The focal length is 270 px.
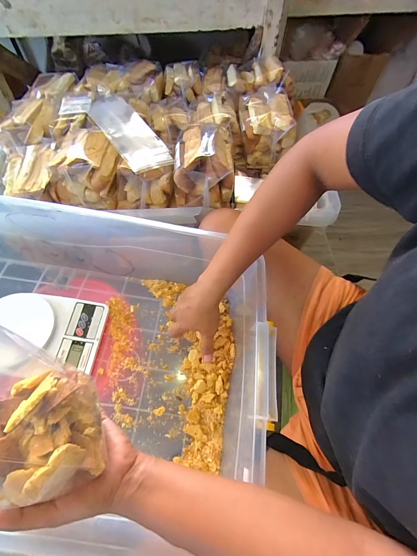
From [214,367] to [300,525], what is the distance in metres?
0.26

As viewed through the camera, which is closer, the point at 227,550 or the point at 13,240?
the point at 227,550

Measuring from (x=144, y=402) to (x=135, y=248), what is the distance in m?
0.28

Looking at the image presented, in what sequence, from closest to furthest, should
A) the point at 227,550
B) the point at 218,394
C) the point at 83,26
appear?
the point at 227,550 → the point at 218,394 → the point at 83,26

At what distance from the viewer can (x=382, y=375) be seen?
0.23 metres

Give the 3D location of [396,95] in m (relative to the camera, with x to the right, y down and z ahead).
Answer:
(0.158, -0.154, 0.237)

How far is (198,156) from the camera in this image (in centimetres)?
51.1

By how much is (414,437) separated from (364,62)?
1378 millimetres

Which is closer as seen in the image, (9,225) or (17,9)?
(9,225)

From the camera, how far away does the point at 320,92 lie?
1.16m

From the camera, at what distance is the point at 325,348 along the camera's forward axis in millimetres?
369

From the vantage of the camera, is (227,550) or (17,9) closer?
(227,550)

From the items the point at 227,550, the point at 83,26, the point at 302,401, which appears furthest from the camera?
the point at 83,26

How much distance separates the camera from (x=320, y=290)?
46.7 centimetres

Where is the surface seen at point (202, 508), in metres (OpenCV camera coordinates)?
(-0.006, 0.215, 0.251)

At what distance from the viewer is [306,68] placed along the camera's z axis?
1040 mm

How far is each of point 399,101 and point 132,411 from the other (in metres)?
0.53

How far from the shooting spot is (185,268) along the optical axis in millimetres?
536

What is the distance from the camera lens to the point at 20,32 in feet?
2.35

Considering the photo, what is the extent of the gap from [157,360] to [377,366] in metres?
0.37

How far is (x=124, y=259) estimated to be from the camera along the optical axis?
0.54m

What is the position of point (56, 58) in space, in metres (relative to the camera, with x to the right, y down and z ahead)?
(-0.610, -0.874, 1.048)

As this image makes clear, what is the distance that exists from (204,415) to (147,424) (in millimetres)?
99
